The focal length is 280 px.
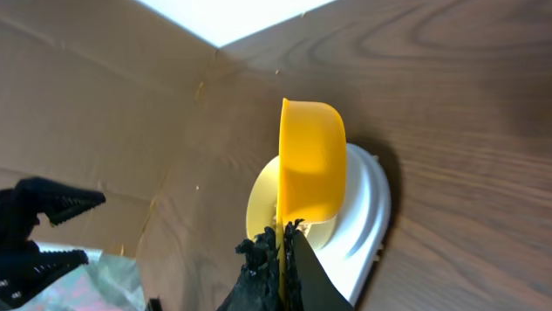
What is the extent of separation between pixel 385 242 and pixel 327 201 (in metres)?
0.196

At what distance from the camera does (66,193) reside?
0.326 m

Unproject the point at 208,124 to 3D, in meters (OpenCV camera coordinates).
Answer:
(-0.196, -0.090, 0.823)

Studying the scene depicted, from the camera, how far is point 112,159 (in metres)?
0.910

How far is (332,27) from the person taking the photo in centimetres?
48.4

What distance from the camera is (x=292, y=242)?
3.29 inches

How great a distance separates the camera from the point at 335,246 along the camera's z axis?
287 millimetres

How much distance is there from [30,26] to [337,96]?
865mm

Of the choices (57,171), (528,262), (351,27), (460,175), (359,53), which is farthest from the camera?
(57,171)

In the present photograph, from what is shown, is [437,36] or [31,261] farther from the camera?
[437,36]

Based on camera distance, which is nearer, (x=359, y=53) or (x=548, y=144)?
(x=548, y=144)

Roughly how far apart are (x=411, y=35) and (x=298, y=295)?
371 millimetres

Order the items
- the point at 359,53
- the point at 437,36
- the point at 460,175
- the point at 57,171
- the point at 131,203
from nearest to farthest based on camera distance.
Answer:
the point at 460,175 → the point at 437,36 → the point at 359,53 → the point at 57,171 → the point at 131,203

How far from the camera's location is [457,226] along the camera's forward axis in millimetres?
241

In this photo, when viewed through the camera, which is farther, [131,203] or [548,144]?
[131,203]

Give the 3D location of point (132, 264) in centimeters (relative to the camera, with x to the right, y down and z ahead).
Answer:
(-51.9, 39.1, 101.1)

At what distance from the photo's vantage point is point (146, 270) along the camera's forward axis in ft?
2.745

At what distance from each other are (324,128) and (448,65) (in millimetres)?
238

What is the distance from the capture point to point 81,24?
799 mm

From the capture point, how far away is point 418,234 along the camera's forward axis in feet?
0.866

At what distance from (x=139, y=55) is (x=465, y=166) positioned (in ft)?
3.065

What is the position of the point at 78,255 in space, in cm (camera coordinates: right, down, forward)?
(-19.5, 9.9, 27.5)

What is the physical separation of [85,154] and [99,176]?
0.081 meters
